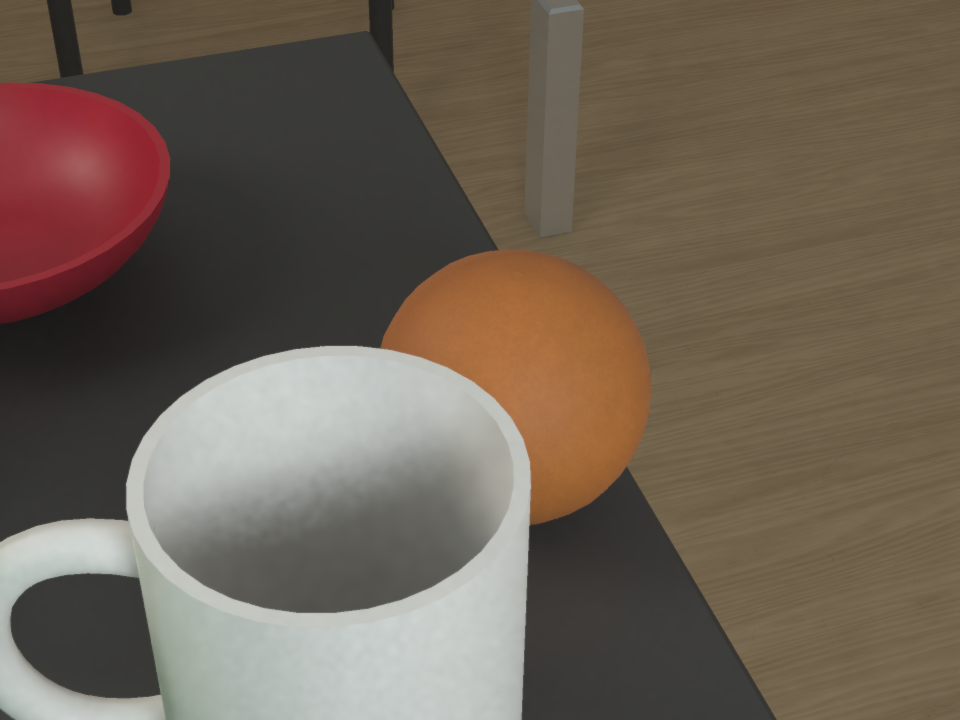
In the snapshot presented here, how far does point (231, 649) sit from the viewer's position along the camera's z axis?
269 millimetres

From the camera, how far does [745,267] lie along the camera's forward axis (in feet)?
6.142

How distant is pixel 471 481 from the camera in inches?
12.55

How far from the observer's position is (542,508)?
37.3cm

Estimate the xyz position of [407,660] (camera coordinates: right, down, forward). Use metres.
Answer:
(-0.012, 0.050, 0.271)

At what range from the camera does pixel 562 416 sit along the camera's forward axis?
1.178 feet

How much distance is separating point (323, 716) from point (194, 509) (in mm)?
59

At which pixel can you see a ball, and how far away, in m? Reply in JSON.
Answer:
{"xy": [539, 363], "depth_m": 0.357}

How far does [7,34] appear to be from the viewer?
228.2cm

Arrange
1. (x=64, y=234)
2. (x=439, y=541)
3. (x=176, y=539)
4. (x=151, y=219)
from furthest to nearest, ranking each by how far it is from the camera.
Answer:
1. (x=64, y=234)
2. (x=151, y=219)
3. (x=439, y=541)
4. (x=176, y=539)

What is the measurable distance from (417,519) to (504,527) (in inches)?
2.46

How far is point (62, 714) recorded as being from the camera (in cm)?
32.0

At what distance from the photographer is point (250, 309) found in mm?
467

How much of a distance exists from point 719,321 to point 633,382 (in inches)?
56.78

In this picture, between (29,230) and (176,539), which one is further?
(29,230)

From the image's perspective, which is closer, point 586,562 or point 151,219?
point 586,562

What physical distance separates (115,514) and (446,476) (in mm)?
116

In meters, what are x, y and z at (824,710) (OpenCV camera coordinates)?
(0.295, 0.300, 1.383)
